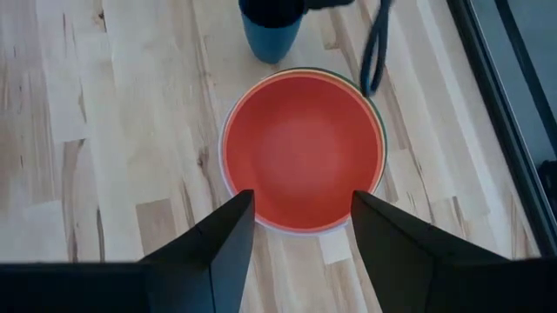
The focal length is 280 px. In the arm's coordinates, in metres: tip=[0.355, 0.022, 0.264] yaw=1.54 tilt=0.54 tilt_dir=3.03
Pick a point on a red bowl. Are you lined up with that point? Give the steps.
Red bowl: at (302, 140)
Where the gripper would land: (280, 207)
Gap right in the image ≈ 0.024 m
Gap up in the image ≈ 0.072 m
Image right, in the arm's axes = (cos(yaw), sin(yaw)) = (cos(1.54), sin(1.54)) = (0.031, 1.000)
Image up, in the arm's axes = (-sin(yaw), cos(yaw)) = (-1.000, 0.031)
Move = gap right × image right + gap up × image up = 0.024 × (0.031, 1.000) + 0.072 × (-1.000, 0.031) = (-0.071, 0.026) m
Target = tip + move = (0.355, 0.022) + (-0.071, 0.026) = (0.284, 0.048) m
Distance to move = √((-0.071)² + 0.026²) = 0.076 m
Lined up (within 0.02 m)? 0.076 ≥ 0.02, so no
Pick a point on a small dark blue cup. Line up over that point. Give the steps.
Small dark blue cup: at (271, 23)
Where the gripper would land: (280, 207)
Gap right in the image ≈ -0.011 m
Gap up in the image ≈ 0.213 m
Image right, in the arm's axes = (cos(yaw), sin(yaw)) = (cos(1.54), sin(1.54)) = (0.031, 1.000)
Image up, in the arm's axes = (-sin(yaw), cos(yaw)) = (-1.000, 0.031)
Move = gap right × image right + gap up × image up = -0.011 × (0.031, 1.000) + 0.213 × (-1.000, 0.031) = (-0.213, -0.004) m
Target = tip + move = (0.355, 0.022) + (-0.213, -0.004) = (0.142, 0.018) m
Distance to move = √((-0.213)² + (-0.004)²) = 0.213 m
Lined up before moving (within 0.02 m)? 0.213 ≥ 0.02, so no
